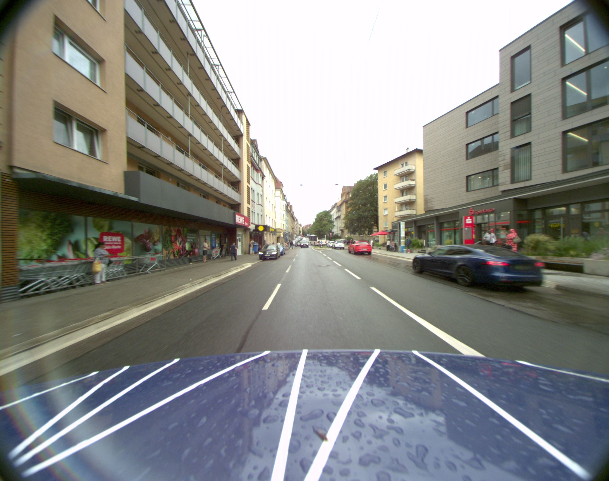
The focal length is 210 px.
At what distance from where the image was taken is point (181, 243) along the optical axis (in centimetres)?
1470

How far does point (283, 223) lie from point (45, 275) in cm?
6238

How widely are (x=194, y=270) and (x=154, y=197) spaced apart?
4.58 meters

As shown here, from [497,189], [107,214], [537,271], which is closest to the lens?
[537,271]

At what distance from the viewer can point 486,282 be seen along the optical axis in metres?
6.42

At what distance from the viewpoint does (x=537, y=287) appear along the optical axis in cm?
555

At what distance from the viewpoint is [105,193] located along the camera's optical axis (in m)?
7.93

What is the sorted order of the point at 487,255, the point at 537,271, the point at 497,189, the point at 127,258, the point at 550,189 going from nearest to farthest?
the point at 537,271
the point at 487,255
the point at 127,258
the point at 550,189
the point at 497,189

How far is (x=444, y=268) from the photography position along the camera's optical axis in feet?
27.1

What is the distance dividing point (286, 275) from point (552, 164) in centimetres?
1948

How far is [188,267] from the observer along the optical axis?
14.3 metres

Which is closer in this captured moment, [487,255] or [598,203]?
[487,255]

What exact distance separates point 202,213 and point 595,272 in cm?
1922

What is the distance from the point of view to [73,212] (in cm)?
792

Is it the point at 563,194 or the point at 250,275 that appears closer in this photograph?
the point at 250,275

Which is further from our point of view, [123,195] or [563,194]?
[563,194]

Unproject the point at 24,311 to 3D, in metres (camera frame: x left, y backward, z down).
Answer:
(6.87, -5.23, 1.67)

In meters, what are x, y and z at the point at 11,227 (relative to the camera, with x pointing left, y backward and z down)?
(7.61, -5.53, -0.40)

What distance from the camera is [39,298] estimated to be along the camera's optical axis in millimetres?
6281

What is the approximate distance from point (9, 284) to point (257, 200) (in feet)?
94.3

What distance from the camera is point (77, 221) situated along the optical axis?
8077 millimetres

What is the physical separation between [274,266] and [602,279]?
594 inches

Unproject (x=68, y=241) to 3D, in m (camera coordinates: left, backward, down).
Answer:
(8.63, -7.79, -0.05)
